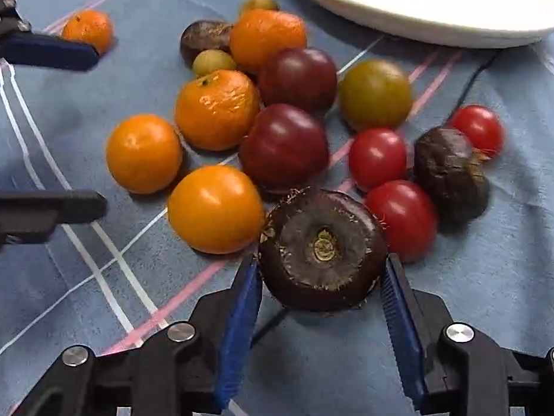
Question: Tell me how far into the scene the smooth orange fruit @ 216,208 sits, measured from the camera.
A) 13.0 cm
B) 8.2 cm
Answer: A) 13.0 cm

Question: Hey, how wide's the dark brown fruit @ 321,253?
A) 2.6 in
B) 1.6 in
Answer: B) 1.6 in

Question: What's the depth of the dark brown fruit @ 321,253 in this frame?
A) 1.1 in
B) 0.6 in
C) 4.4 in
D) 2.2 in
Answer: C) 4.4 in

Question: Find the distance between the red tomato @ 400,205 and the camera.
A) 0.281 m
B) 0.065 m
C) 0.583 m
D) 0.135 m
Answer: D) 0.135 m

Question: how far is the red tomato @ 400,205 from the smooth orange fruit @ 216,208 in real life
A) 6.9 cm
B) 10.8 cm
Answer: A) 6.9 cm

